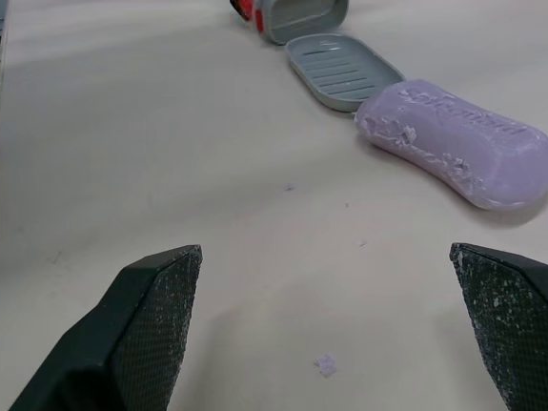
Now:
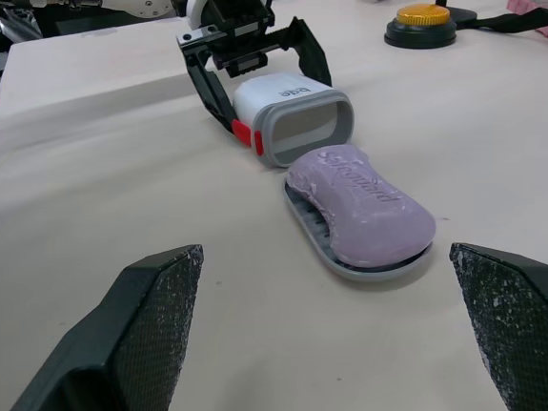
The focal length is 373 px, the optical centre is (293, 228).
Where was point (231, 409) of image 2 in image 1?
[234, 174]
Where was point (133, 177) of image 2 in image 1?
[145, 41]
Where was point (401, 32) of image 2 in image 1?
out of view
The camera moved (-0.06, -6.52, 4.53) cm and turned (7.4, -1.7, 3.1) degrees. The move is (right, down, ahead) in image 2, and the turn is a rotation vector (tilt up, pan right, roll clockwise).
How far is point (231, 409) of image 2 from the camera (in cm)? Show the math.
In image 1: (234, 174)
Lens distortion: small
Corrected for the turn = (234, 174) rotated by (-7.4, 1.7, -3.1) degrees = (244, 226)
Disparity in y = 226 - 409 = -183 px
Pixels from centre = 226 - 228 = -2 px
Depth = (focal length · move down - pixels from centre · move ahead) / disparity = (373 · (-6.52) - (-2) · 4.53) / (-183) = (-2431.96 - (-9.06)) / (-183) = -2422.9 / (-183) = 13.2 cm
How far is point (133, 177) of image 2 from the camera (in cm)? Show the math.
In image 1: (145, 41)
Lens distortion: small
Corrected for the turn = (145, 41) rotated by (-7.4, 1.7, -3.1) degrees = (157, 107)
Disparity in y = 107 - 177 = -70 px
Pixels from centre = 107 - 228 = -121 px
Depth = (focal length · move down - pixels from centre · move ahead) / disparity = (373 · (-6.52) - (-121) · 4.53) / (-70) = (-2431.96 - (-548.13)) / (-70) = -1883.83 / (-70) = 26.9 cm
